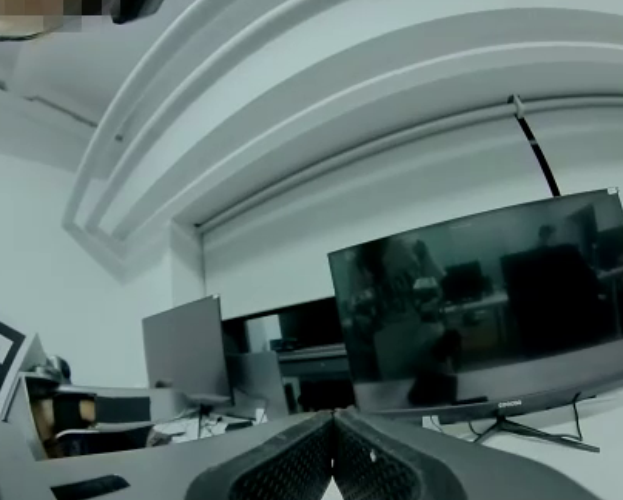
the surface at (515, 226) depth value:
32.2 centimeters.
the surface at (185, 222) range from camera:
134.1 centimeters.
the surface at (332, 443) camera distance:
8.1 centimeters.
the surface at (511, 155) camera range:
67.9 centimeters.
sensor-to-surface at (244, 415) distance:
68.1 centimeters.
